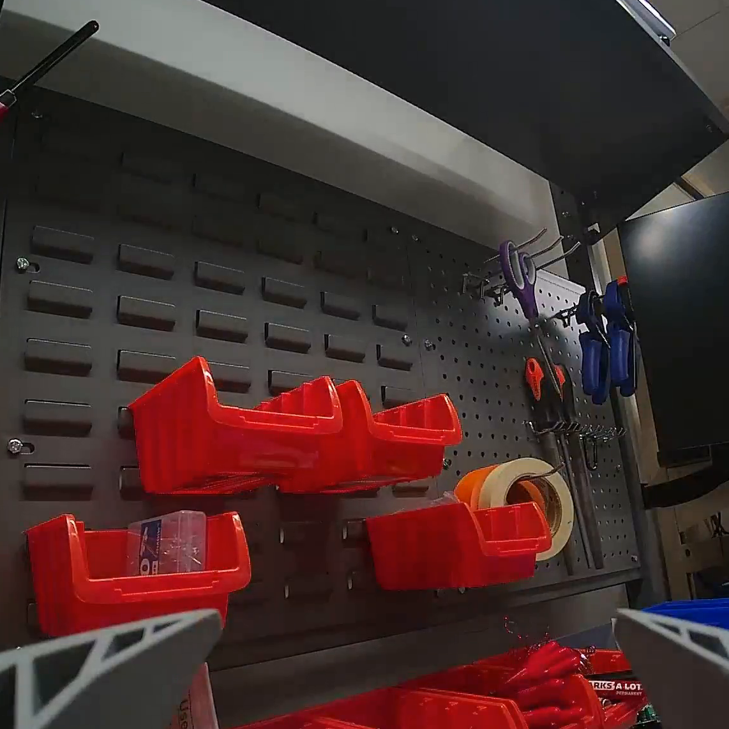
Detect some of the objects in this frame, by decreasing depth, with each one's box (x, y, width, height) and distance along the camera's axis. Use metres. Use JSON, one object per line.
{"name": "tape roll", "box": [454, 458, 121, 104], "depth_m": 0.713}
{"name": "red plastic bin", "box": [366, 499, 185, 91], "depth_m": 0.556}
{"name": "red plastic bin", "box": [280, 380, 182, 113], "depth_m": 0.497}
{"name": "red plastic bin", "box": [129, 357, 214, 138], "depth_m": 0.420}
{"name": "red plastic bin", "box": [26, 512, 225, 124], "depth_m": 0.310}

